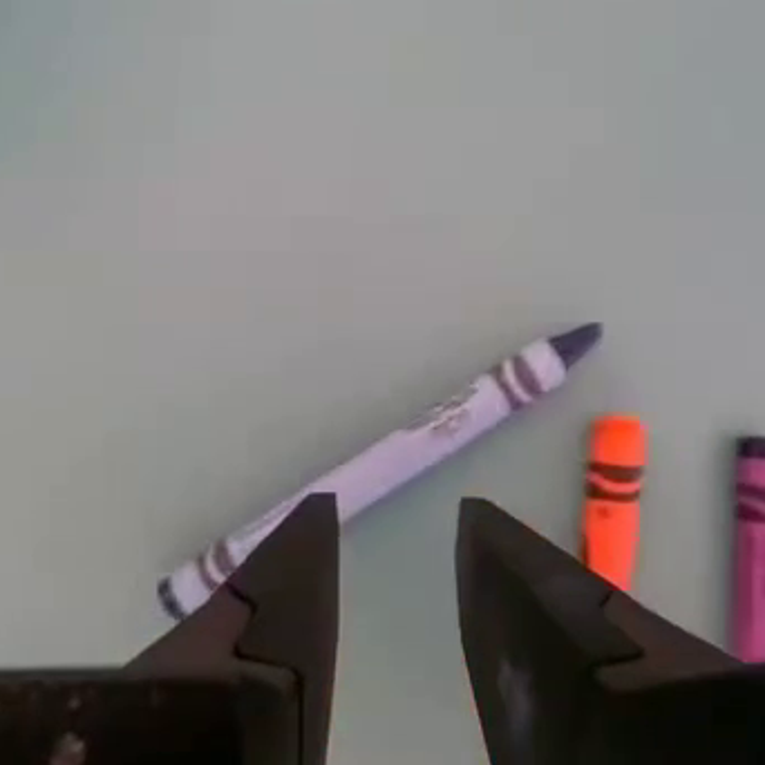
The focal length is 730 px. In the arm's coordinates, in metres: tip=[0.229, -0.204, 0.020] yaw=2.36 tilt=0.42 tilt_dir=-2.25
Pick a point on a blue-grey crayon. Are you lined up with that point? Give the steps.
Blue-grey crayon: at (372, 468)
Spot straight below the gripper: (391, 513)
Offset right in the image: about -0.004 m
Offset up in the image: about 0.009 m
Image right, in the arm's axes = (cos(yaw), sin(yaw)) = (cos(2.36), sin(2.36)) = (-0.710, 0.704)
Image up, in the arm's axes = (-sin(yaw), cos(yaw)) = (-0.704, -0.710)
Move = offset right * image right + offset up * image up = -0.004 * (-0.710, 0.704) + 0.009 * (-0.704, -0.710) = (-0.003, -0.009) m
Goal = tip + move = (0.229, -0.204) + (-0.003, -0.009) = (0.226, -0.213) m
Length of the move = sqrt((-0.003)^2 + (-0.009)^2) = 0.009 m
Lined up (within 0.02 m)? 0.009 < 0.02, so yes
